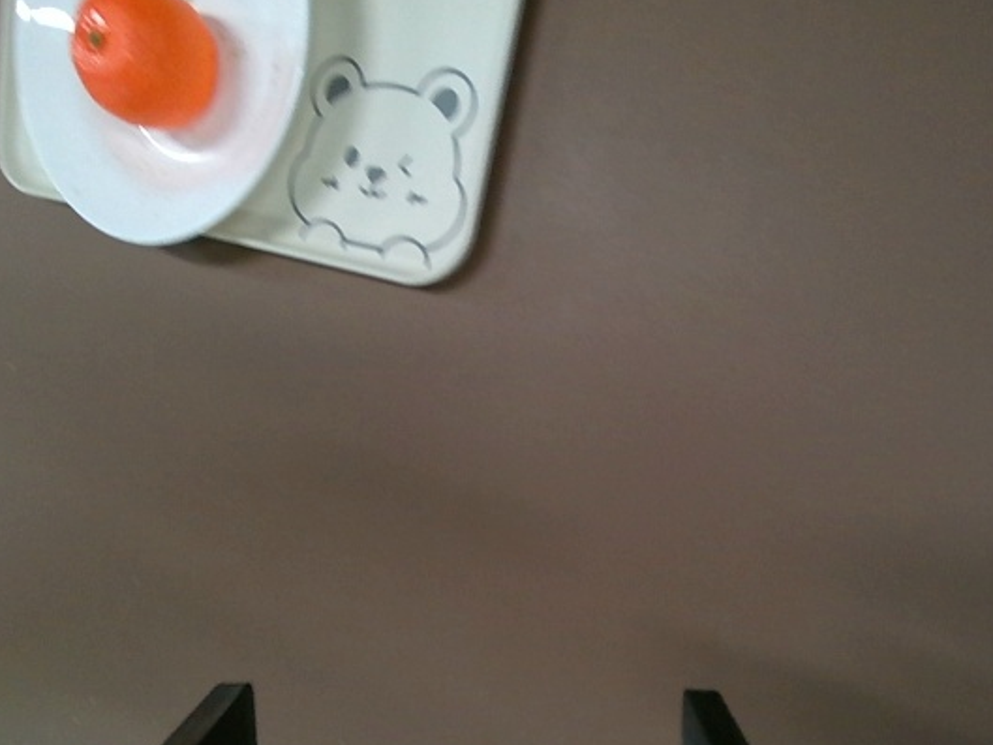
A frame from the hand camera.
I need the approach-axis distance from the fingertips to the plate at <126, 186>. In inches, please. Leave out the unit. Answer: 12.7
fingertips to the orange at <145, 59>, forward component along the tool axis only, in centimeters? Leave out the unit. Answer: 25.3
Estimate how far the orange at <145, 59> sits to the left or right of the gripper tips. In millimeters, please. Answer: left 189
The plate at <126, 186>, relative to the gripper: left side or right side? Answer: left
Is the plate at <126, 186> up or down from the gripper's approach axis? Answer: up
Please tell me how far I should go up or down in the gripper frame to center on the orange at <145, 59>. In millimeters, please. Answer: up 238
